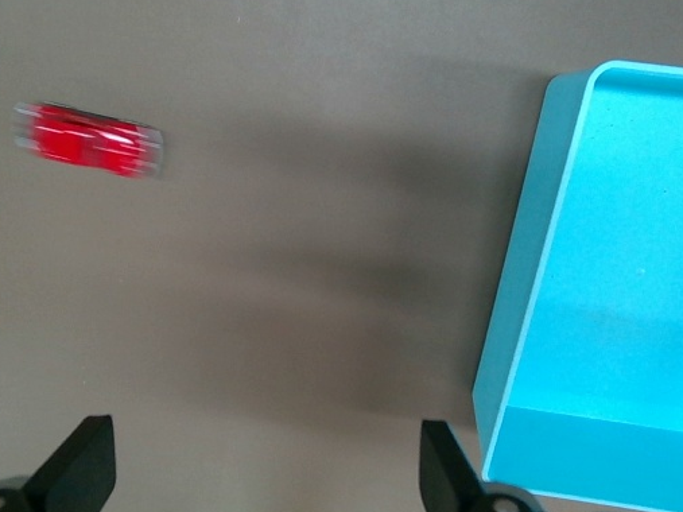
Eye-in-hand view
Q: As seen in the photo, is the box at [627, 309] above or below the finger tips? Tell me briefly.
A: In the photo, the box at [627, 309] is above the finger tips.
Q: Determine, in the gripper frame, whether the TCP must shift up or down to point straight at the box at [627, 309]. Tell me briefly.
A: The gripper should go down.
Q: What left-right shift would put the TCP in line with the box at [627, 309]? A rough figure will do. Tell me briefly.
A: Approximately 30 cm to the right.
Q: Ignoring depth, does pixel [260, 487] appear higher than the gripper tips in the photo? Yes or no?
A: No.
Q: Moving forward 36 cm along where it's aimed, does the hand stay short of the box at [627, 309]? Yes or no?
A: No.
